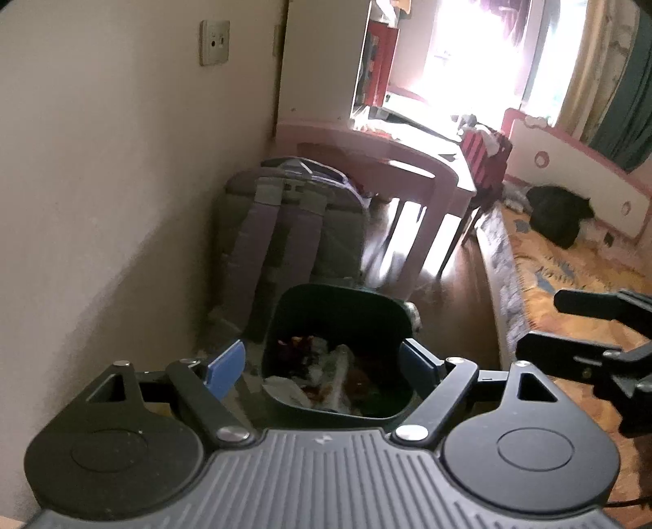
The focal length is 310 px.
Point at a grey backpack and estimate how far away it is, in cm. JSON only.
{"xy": [293, 221], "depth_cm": 56.1}
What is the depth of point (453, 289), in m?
1.553
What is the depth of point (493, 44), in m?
1.251
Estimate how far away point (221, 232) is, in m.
0.594
